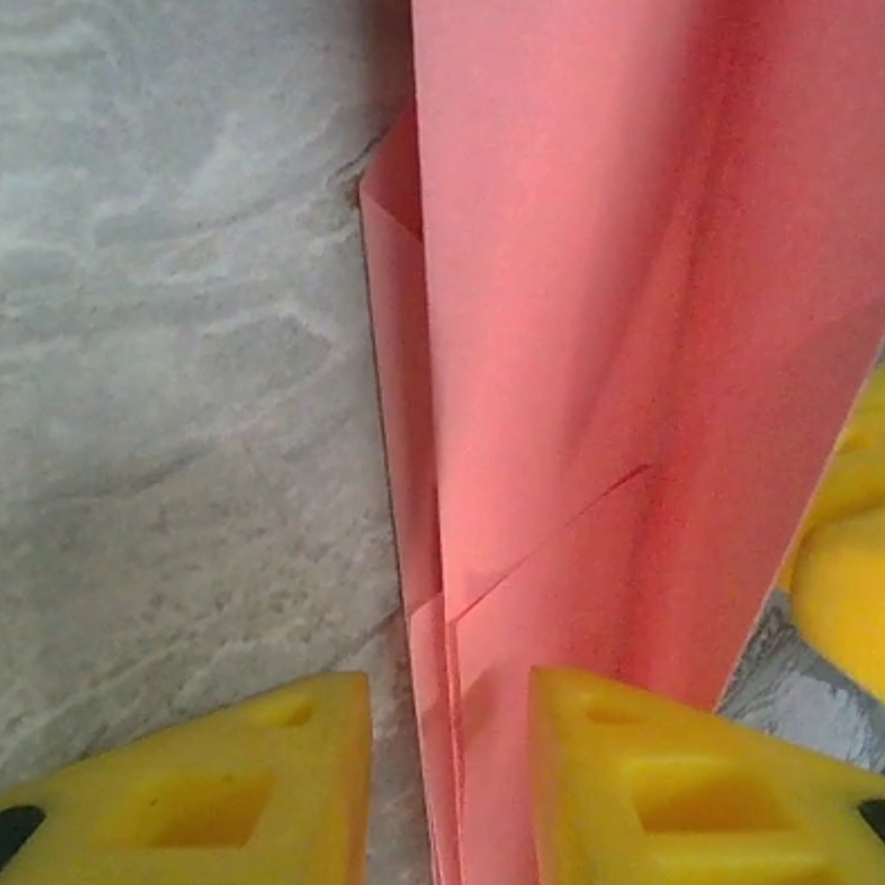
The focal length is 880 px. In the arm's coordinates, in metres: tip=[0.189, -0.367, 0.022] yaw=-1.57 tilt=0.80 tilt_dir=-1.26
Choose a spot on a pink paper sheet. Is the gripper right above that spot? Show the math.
Pink paper sheet: pixel (634, 205)
Spot straight below the gripper: (403, 691)
Error right in the image ≈ 0.031 m
Error up in the image ≈ 0.052 m
Image right, in the arm's axes = (cos(yaw), sin(yaw)) = (cos(-1.57), sin(-1.57)) = (0.001, -1.000)
Image up, in the arm's axes = (-sin(yaw), cos(yaw)) = (1.000, 0.001)
Move = error right · image right + error up · image up = 0.031 · (0.001, -1.000) + 0.052 · (1.000, 0.001) = (0.052, -0.031) m
New position = tip + move = (0.189, -0.367) + (0.052, -0.031) = (0.241, -0.398) m
Distance to move = √(0.052² + (-0.031)²) = 0.061 m
Lined up (within 0.02 m)? 0.061 ≥ 0.02, so no
